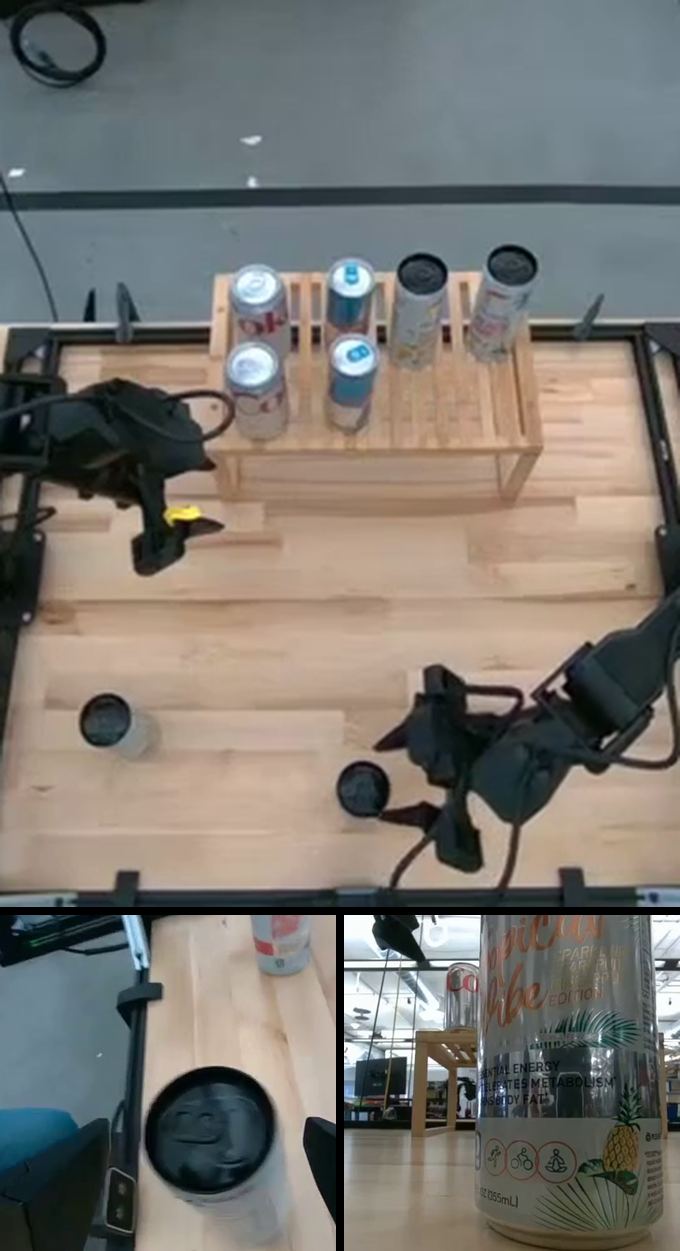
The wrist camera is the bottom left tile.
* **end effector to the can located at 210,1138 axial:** 0.5 inches
